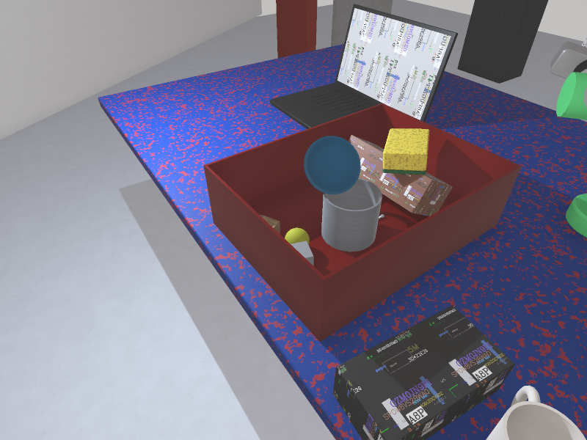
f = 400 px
how far away is the laptop @ [377, 70] from the camera in this shot

104.5 centimetres or so.

In this picture, how far from the camera is the mug @ [533, 421]?

It's roughly 36.9 centimetres from the lens.

Who is nearer to the camera, the point at [495, 335] or the box @ [420, 378]?

The box @ [420, 378], I think.

As seen in the photo, which lies farther from the camera: the point at [434, 397] or the point at [316, 144]?

the point at [316, 144]

Compute the depth of the point at [333, 263] in camera coordinates.

I'd say 62.2 centimetres.

What depth would a depth sensor at the camera report for the point at [30, 201]?

Around 199.1 centimetres.

What's the z-distance of the point at [290, 2] from the camera?

The depth is 260.7 centimetres.

